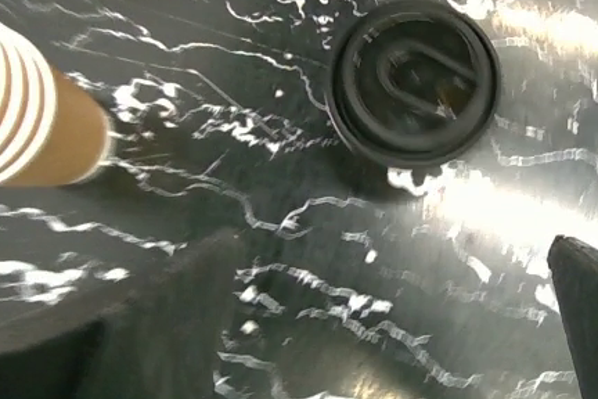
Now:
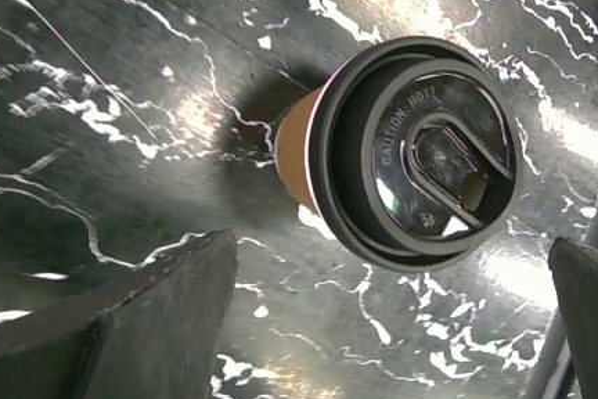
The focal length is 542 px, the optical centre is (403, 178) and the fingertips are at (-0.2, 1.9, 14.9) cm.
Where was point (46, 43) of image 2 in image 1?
[208, 92]
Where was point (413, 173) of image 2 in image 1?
[391, 91]
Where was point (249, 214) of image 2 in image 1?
[350, 182]
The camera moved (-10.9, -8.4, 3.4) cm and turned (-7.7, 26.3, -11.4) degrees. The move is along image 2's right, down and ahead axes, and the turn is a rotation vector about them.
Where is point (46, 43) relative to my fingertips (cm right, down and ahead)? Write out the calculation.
Match in image 1: (208, 92)
Lens distortion: small
With the camera's turn undone = (208, 92) rotated by (7.7, -26.3, 11.4) degrees = (-135, -115)
Disparity in x = -135 - 46 = -181 px
Pixels from centre = -135 - 403 = -538 px
Depth = (focal length * move right - pixels from centre * move ahead) / disparity = (542 * (-10.9) - (-538) * 3.4) / (-181) = (-5907.8 - (-1829.2)) / (-181) = -4078.6 / (-181) = 22.5 cm
Right of the camera ~ -15.0 cm
Down from the camera ~ -5.7 cm
Offset = (right, down, depth) - fingertips = (-15.0, -5.7, 22.5) - (-0.2, 1.9, 14.9) = (-14.8, -7.6, 7.6) cm
Between the fingers? no
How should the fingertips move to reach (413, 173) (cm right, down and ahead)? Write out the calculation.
Match in image 1: (391, 91)
Lens distortion: small
With the camera's turn undone = (391, 91) rotated by (7.7, -26.3, 11.4) degrees = (146, -31)
Disparity in x = 146 - 413 = -267 px
Pixels from centre = 146 - 403 = -257 px
Depth = (focal length * move right - pixels from centre * move ahead) / disparity = (542 * (-10.9) - (-257) * 3.4) / (-267) = (-5907.8 - (-873.8)) / (-267) = -5034 / (-267) = 18.9 cm
Right of the camera = (x - centre x) * depth / focal length = (413 - 403) * 18.9 / 542 = 0.3 cm
Down from the camera = (y - centre y) * depth / focal length = (173 - 178) * 18.9 / 542 = -0.2 cm
Offset = (right, down, depth) - fingertips = (0.3, -0.2, 18.9) - (-0.2, 1.9, 14.9) = (0.5, -2.1, 4.0) cm
Between the fingers? no
